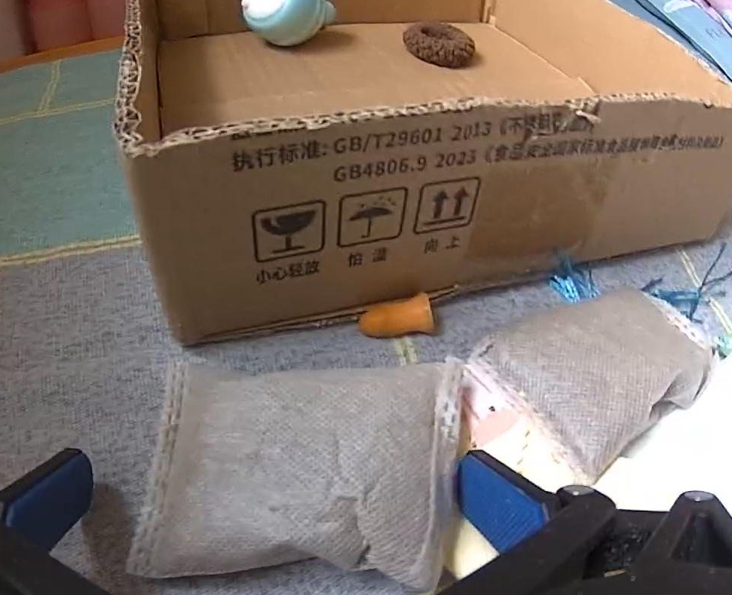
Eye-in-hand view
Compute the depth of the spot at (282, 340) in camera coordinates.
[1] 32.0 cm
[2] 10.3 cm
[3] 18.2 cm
3
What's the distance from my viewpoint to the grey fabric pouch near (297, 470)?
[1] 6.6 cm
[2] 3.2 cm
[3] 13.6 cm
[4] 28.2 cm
3
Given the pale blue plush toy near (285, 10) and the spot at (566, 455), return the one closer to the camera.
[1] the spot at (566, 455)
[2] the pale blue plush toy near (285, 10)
1
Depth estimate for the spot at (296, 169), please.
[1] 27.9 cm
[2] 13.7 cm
2
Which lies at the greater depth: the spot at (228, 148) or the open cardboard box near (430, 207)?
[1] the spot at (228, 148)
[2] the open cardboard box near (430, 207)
2
